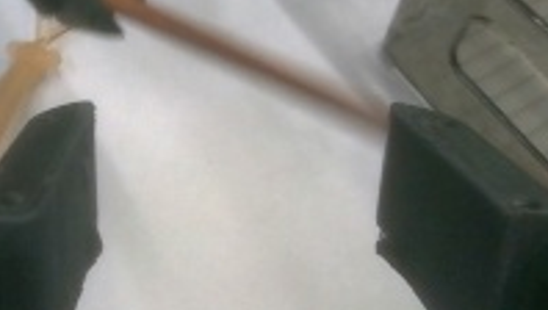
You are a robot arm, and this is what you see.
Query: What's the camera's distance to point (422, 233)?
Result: 91 millimeters
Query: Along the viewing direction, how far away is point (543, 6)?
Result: 299 millimeters
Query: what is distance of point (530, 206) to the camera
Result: 75 millimeters
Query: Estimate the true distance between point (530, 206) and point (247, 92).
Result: 198 millimeters
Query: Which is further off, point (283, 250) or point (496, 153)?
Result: Point (283, 250)
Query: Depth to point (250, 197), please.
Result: 245 millimeters
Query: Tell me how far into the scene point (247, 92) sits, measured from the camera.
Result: 266 millimeters
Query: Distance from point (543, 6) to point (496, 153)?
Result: 242 millimeters
